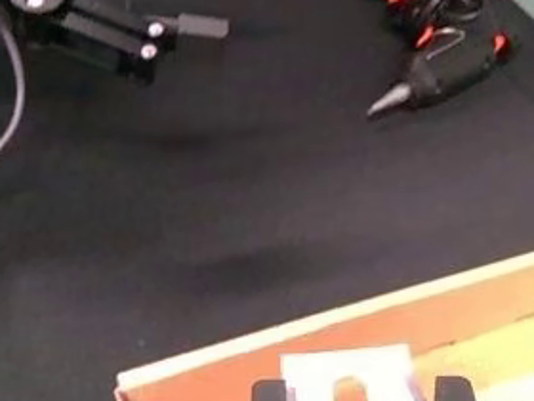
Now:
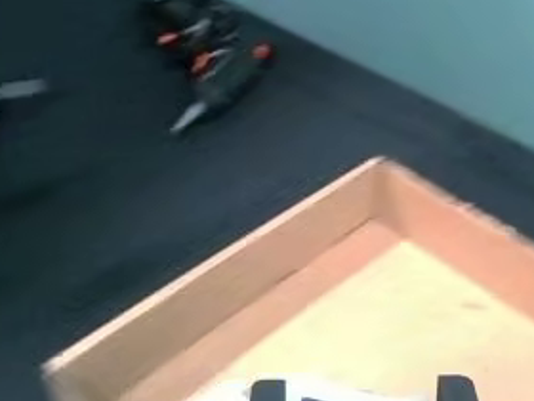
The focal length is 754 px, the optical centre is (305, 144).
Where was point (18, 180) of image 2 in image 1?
[183, 115]
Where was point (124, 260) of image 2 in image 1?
[264, 252]
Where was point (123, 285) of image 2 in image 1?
[252, 282]
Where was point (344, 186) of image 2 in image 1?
out of view
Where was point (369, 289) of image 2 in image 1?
out of view
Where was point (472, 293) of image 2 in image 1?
out of view
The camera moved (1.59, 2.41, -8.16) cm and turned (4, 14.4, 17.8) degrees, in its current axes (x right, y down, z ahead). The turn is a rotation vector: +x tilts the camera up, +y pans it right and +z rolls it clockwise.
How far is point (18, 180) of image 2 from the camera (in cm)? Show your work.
In image 1: (183, 115)
Lens distortion: small
With the camera's turn undone = (183, 115) rotated by (-4, -14.4, -17.8) degrees = (-16, 240)
Disparity in y = 240 − 180 = 60 px
Pixels from centre = 240 − 144 = 96 px
Depth = (focal length × move down − pixels from centre × move ahead) / disparity = (754 × 2.41 − 96 × (-8.16)) / 60 = (1817.14 − (-783.36)) / 60 = 2600.5 / 60 = 43.3 cm
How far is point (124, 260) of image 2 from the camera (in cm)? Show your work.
In image 1: (264, 252)
Lens distortion: small
With the camera's turn undone = (264, 252) rotated by (-4, -14.4, -17.8) degrees = (115, 349)
Disparity in y = 349 − 260 = 89 px
Pixels from centre = 349 − 144 = 205 px
Depth = (focal length × move down − pixels from centre × move ahead) / disparity = (754 × 2.41 − 205 × (-8.16)) / 89 = (1817.14 − (-1672.8)) / 89 = 3489.94 / 89 = 39.2 cm
